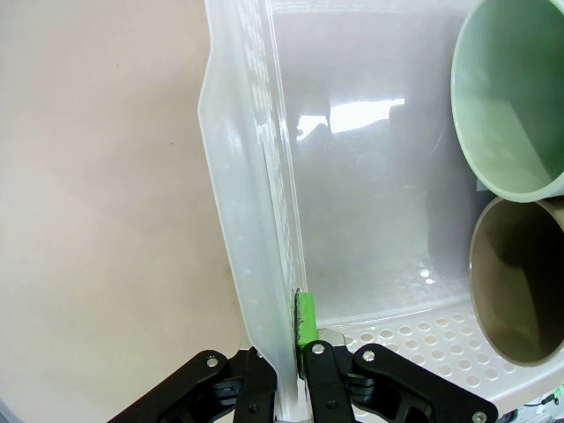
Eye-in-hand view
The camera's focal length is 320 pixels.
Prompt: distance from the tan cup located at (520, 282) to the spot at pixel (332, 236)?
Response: 13.2 centimeters

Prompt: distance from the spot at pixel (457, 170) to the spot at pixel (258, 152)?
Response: 15.0 centimeters

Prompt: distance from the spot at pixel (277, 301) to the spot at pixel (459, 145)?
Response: 15.3 centimeters

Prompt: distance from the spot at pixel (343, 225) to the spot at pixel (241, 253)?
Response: 11.4 centimeters

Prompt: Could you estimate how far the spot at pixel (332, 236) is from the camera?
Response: 19.1 centimeters

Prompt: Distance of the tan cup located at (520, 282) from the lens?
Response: 16.5 centimeters

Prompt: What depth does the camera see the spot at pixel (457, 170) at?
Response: 17.8 centimeters

